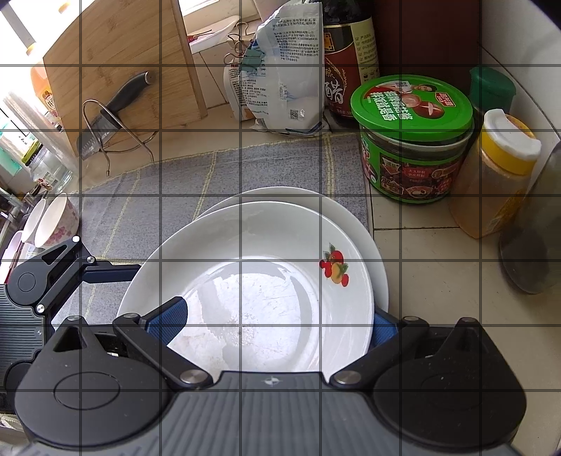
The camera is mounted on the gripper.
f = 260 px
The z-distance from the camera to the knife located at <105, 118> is 31.7 centimeters.
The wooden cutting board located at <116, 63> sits 25.9 centimeters from the camera.
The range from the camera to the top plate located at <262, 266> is 17.0 centimeters.
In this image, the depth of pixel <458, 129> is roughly 13.3 centimeters.
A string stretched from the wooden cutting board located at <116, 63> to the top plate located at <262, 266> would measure 35.5 centimeters.
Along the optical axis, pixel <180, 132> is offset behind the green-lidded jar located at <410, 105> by 23.5 centimeters.
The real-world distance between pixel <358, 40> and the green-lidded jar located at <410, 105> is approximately 8.6 centimeters.
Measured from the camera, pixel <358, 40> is 17.7 centimeters away.
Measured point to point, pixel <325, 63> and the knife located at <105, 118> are 33.2 centimeters apart.
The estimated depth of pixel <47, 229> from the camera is 36.2 centimeters.
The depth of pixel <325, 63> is 21.2 centimeters.
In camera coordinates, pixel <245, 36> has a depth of 25.7 centimeters.
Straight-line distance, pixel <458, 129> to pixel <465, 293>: 12.2 centimeters.
